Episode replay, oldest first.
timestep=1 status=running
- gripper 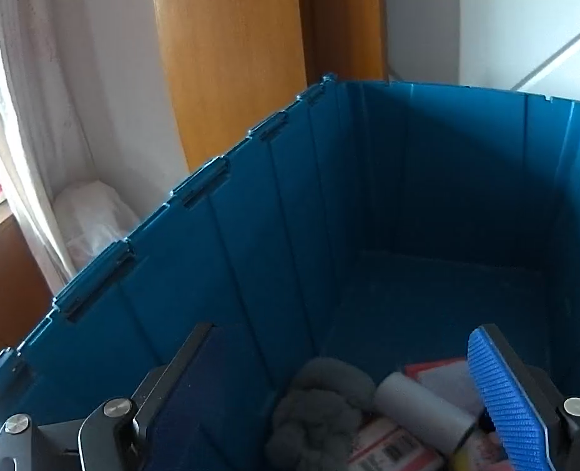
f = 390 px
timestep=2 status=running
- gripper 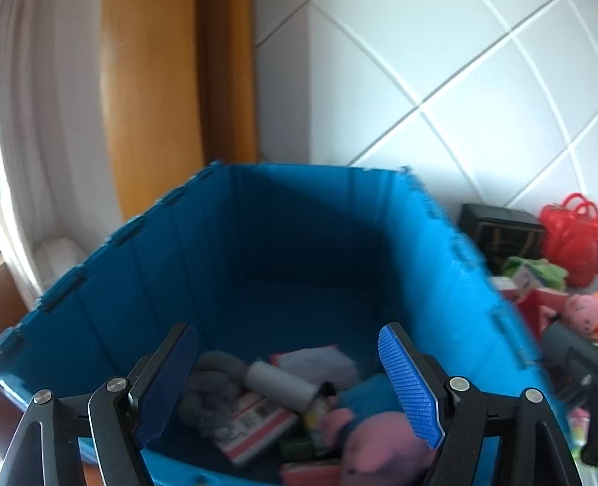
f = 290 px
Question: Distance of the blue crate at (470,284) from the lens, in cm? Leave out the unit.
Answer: 23

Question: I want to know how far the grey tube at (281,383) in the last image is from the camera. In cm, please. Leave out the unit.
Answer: 36

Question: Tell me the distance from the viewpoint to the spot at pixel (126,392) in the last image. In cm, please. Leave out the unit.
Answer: 6

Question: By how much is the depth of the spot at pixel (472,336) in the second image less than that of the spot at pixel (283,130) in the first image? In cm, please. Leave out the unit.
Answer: 18

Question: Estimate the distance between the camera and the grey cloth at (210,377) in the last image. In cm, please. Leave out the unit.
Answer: 36

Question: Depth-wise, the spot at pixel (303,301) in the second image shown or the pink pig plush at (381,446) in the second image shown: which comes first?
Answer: pink pig plush at (381,446) in the second image shown

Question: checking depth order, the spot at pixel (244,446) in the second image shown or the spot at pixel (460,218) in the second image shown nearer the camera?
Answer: spot at pixel (244,446) in the second image shown

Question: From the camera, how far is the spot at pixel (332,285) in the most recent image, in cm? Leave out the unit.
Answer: 69

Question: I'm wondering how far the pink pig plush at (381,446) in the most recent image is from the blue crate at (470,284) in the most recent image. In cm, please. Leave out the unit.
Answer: 17

